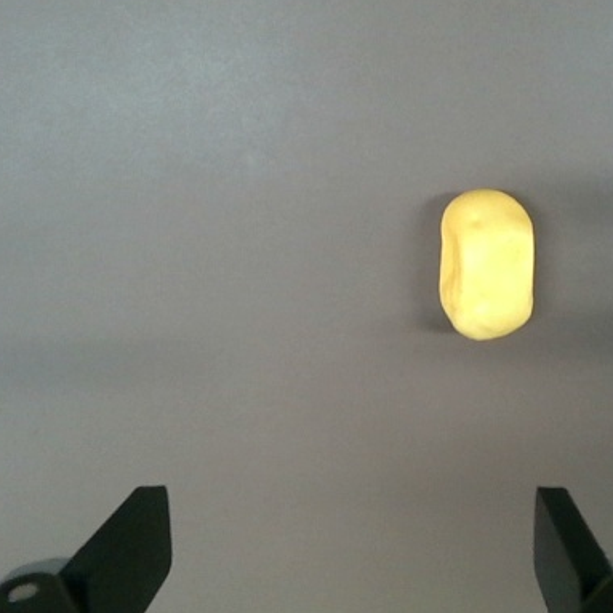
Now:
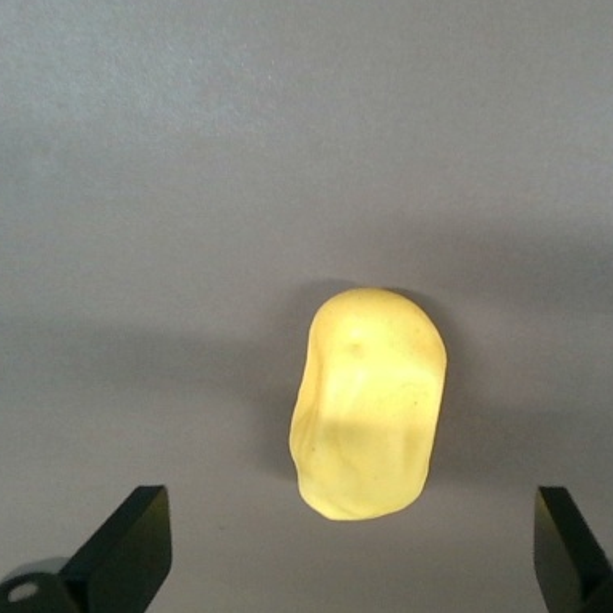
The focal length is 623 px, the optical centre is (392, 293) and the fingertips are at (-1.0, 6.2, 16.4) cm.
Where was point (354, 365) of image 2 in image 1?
[477, 234]
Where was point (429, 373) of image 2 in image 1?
[523, 232]
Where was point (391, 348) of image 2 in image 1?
[498, 219]
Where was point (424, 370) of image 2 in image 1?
[520, 230]
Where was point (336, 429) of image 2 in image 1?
[472, 275]
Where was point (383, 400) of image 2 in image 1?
[499, 252]
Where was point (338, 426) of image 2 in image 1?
[473, 273]
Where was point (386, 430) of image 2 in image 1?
[503, 270]
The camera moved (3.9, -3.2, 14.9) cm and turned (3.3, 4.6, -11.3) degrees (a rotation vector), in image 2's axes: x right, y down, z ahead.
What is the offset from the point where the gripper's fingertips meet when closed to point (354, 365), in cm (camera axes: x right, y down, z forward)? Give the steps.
In image 1: (477, 234)
Lens distortion: small
With the camera's turn undone = (477, 234) rotated by (-3.3, -4.6, 11.3) degrees = (433, 283)
Parallax in y = 283 - 365 = -82 px
Pixels from centre = 283 - 293 = -10 px
Depth = (focal length × move down - pixels from centre × move ahead) / parallax = (623 × (-3.2) - (-10) × 14.9) / (-82) = (-1993.6 - (-149)) / (-82) = -1844.6 / (-82) = 22.5 cm
Right of the camera = (x - centre x) × depth / focal length = (354 - 392) × 22.5 / 623 = -1.4 cm
Down from the camera = (y - centre y) × depth / focal length = (365 - 293) × 22.5 / 623 = 2.6 cm
Offset = (right, down, depth) - fingertips = (-1.4, 2.6, 22.5) - (-1.0, 6.2, 16.4) = (-0.4, -3.6, 6.1) cm
Between the fingers? no
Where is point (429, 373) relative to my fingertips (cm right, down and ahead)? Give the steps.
In image 1: (523, 232)
Lens distortion: small
With the camera's turn undone = (523, 232) rotated by (-3.3, -4.6, 11.3) degrees = (477, 290)
Parallax in y = 290 - 373 = -83 px
Pixels from centre = 290 - 293 = -3 px
Depth = (focal length × move down - pixels from centre × move ahead) / parallax = (623 × (-3.2) - (-3) × 14.9) / (-83) = (-1993.6 - (-44.7)) / (-83) = -1948.9 / (-83) = 23.5 cm
Right of the camera = (x - centre x) × depth / focal length = (429 - 392) × 23.5 / 623 = 1.4 cm
Down from the camera = (y - centre y) × depth / focal length = (373 - 293) × 23.5 / 623 = 3.0 cm
Offset = (right, down, depth) - fingertips = (1.4, 3.0, 23.5) - (-1.0, 6.2, 16.4) = (2.4, -3.2, 7.1) cm
Between the fingers? no
